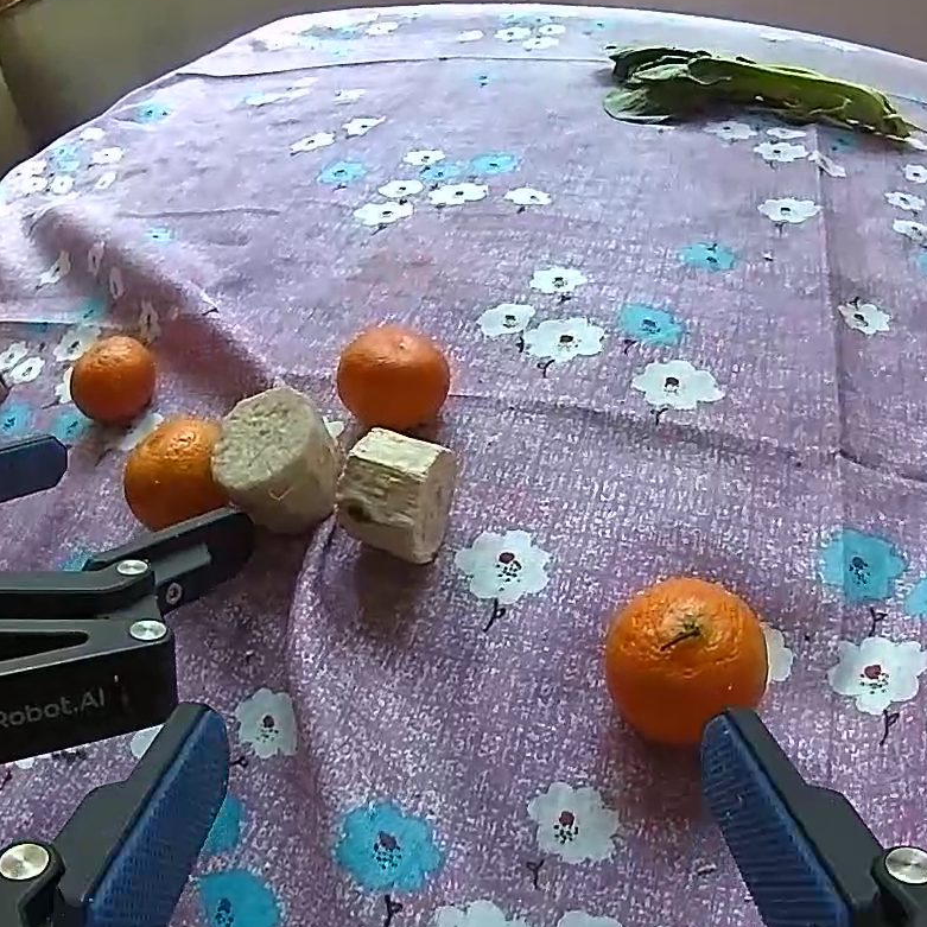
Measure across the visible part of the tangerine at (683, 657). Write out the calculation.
Actual size ≈ 3.6 cm
Edges: (614, 702), (753, 613)
Size in pixels = √((753 - 614)² + (702 - 613)²) = 165 px
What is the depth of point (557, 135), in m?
0.347
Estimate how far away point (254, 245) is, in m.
0.317
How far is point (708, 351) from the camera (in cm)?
23.2
